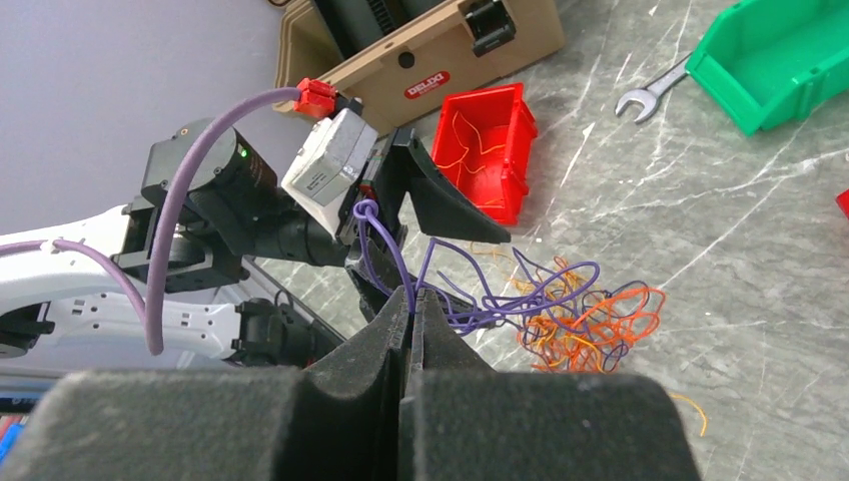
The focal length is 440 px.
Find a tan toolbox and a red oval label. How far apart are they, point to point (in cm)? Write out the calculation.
Tan toolbox: pixel (401, 92), depth ≈ 68.0 cm
Red oval label: pixel (441, 77), depth ≈ 66.1 cm
Gap across the image ≈ 6.3 cm
Depth gap = 68.0 - 66.1 = 1.9 cm
Straight-line distance = √(gap across the image² + depth gap²) = √(6.3² + 1.9²) = 6.6 cm
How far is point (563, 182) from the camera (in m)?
0.570
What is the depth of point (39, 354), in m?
0.601
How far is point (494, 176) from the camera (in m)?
0.626
